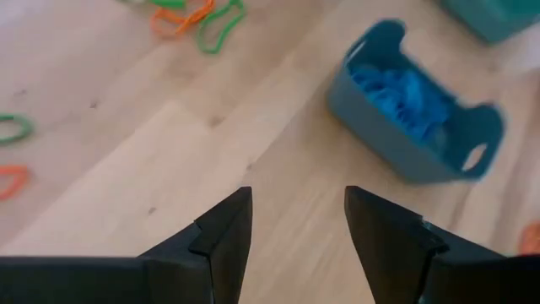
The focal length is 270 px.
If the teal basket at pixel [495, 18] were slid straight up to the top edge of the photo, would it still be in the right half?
yes
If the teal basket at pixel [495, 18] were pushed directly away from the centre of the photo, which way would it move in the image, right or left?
right
